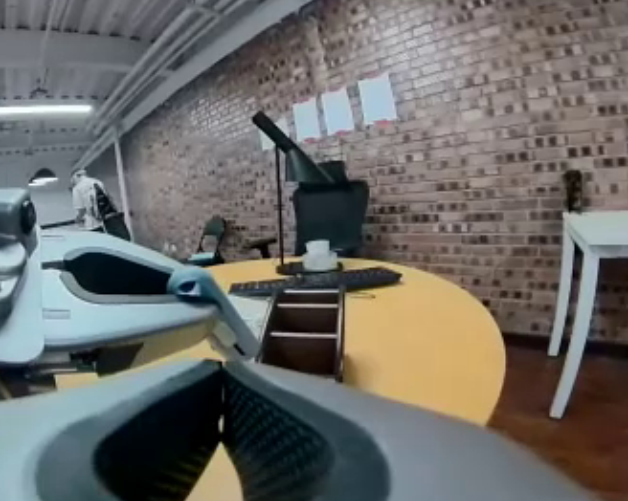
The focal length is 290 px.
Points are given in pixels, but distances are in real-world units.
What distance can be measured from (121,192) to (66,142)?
1453 millimetres

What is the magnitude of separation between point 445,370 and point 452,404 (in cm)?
7.5

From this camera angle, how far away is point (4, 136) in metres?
2.726

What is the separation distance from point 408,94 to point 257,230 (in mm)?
1685

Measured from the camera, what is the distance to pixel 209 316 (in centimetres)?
15.9

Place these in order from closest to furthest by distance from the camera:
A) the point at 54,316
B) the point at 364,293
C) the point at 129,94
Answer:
1. the point at 54,316
2. the point at 364,293
3. the point at 129,94

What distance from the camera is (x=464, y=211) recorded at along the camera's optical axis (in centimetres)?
169.1

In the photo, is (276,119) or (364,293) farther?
(276,119)

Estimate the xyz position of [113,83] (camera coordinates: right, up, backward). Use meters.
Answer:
(-2.754, 2.427, -3.035)

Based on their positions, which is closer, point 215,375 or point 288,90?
point 215,375

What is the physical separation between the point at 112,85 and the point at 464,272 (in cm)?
468.1

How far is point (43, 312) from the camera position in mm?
86

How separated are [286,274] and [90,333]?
839 millimetres

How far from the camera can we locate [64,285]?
10.4cm

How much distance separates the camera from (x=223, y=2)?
1.706 metres

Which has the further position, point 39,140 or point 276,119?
point 39,140

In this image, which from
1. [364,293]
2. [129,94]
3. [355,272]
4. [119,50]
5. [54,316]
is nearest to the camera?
[54,316]

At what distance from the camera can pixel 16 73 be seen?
1871 mm

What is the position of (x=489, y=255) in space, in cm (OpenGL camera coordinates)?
(101.5, -4.4, -166.7)

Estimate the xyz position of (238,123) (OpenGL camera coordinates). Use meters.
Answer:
(-0.661, 1.189, -2.462)

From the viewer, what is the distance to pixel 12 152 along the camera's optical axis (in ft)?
9.763

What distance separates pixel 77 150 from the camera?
12.956 feet

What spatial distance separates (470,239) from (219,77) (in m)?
2.537
